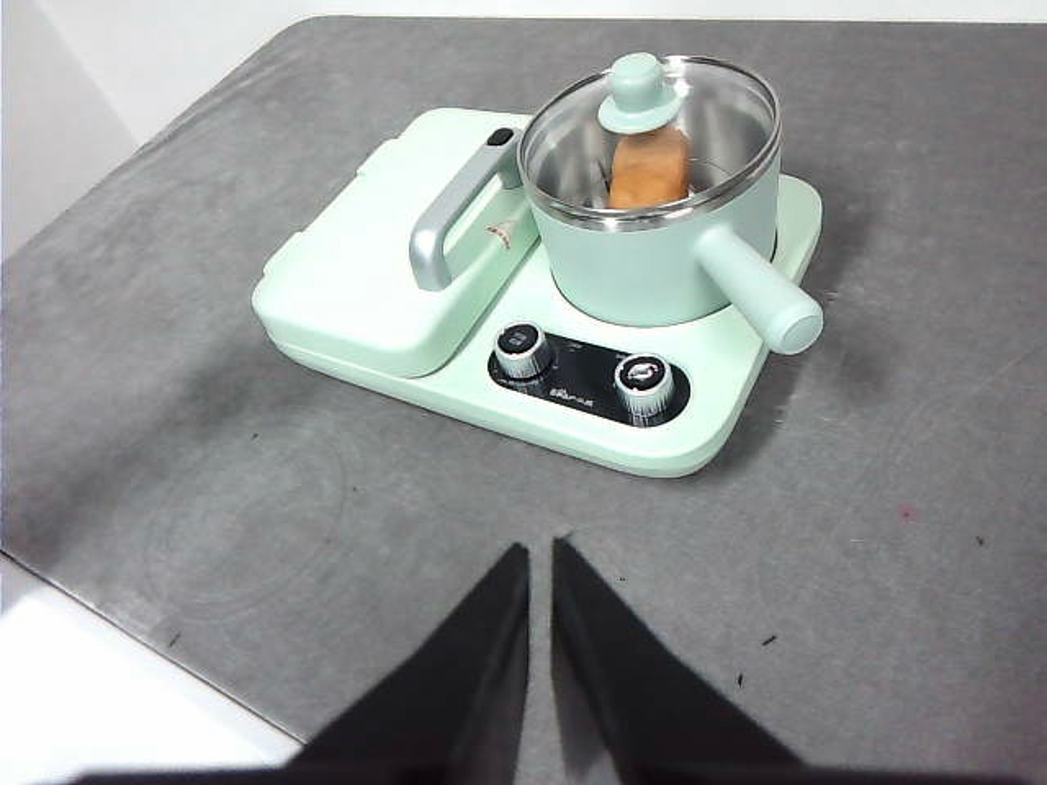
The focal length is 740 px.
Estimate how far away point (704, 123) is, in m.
0.471
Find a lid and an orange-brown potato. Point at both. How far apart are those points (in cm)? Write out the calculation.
Lid: pixel (717, 102), depth ≈ 46.7 cm
Orange-brown potato: pixel (648, 170), depth ≈ 43.8 cm
Offset across the image ≈ 7.0 cm
Depth offset = 46.7 - 43.8 = 2.9 cm
Total distance = √(offset across the image² + depth offset²) = √(7.0² + 2.9²) = 7.6 cm
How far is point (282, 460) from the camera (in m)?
0.547
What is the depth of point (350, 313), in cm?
49.8
